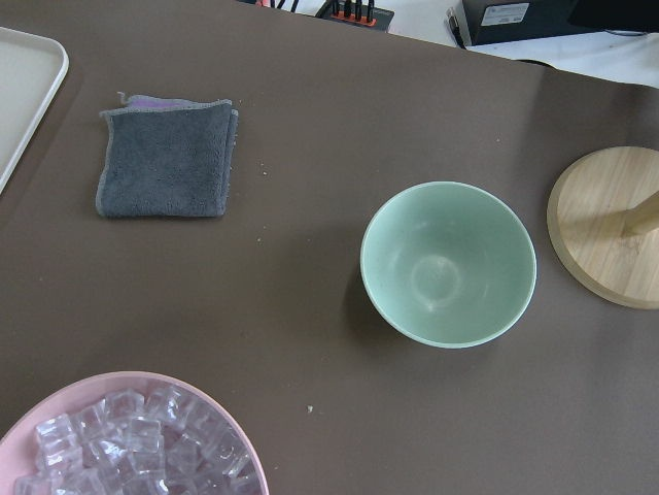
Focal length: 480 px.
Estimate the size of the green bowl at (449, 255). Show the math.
Physical size ≈ 13.4 cm
Opposite edges: (360, 264), (535, 264)
Size in the image = 535 - 360 = 175 px
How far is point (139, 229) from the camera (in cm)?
45.7
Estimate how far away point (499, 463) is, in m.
0.376
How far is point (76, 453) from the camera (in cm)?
34.4
